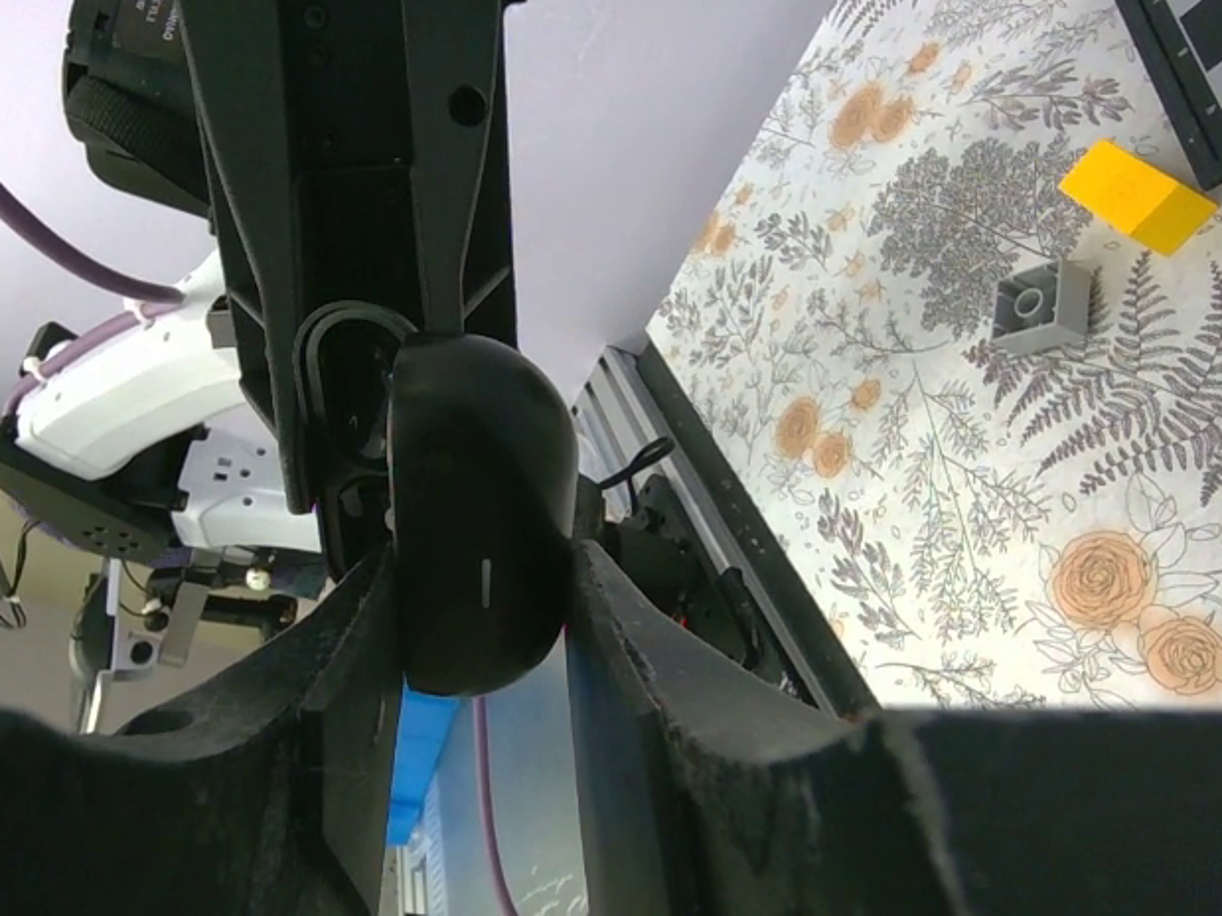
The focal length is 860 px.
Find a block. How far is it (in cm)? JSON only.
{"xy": [1124, 190], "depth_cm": 34.4}
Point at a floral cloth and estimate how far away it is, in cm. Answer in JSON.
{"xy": [1043, 512], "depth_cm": 36.2}
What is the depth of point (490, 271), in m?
0.20
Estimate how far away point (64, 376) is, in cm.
42.6
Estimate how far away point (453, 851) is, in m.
0.81
